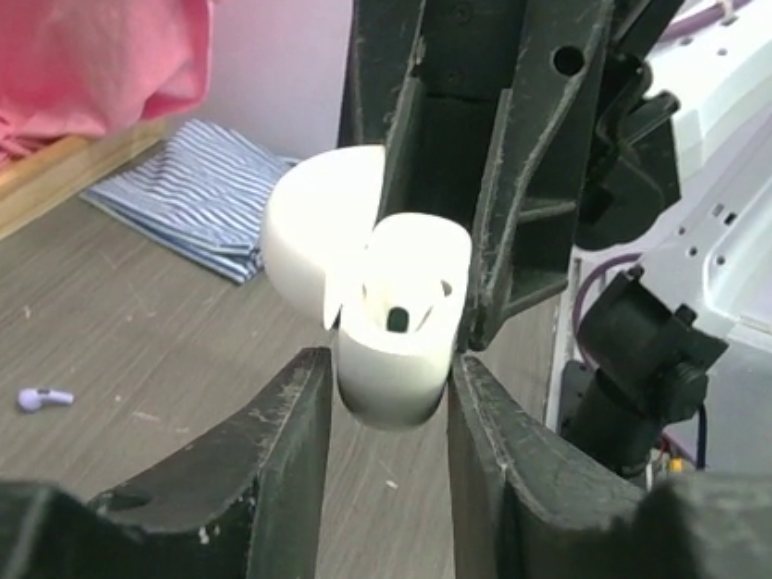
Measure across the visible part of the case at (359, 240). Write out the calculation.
True span: about 4.9 cm
Opposite edges: (310, 159), (445, 383)
Span in pixels = sqrt((445 - 310)^2 + (383 - 159)^2) = 262 px
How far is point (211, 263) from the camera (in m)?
0.638
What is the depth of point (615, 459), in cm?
52.8
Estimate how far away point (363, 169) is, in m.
0.144
